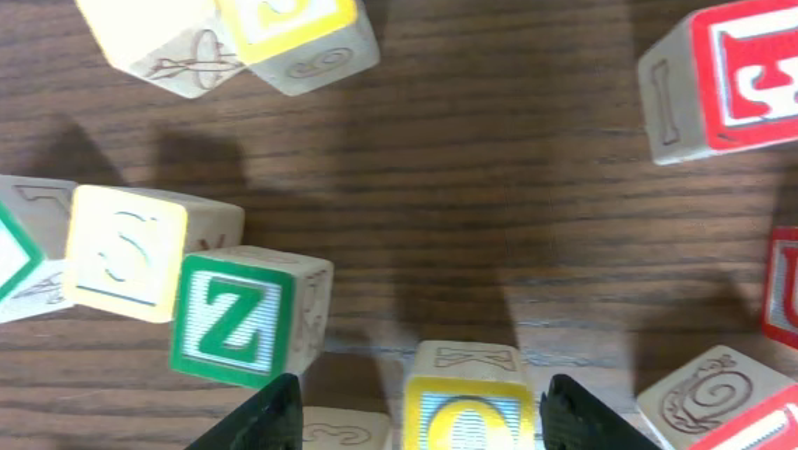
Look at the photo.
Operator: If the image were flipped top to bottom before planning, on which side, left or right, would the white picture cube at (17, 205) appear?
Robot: Left.
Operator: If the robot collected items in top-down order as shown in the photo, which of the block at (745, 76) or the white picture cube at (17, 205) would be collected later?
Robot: The white picture cube.
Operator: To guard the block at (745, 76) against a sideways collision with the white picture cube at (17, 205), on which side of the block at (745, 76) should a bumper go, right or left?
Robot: Left.
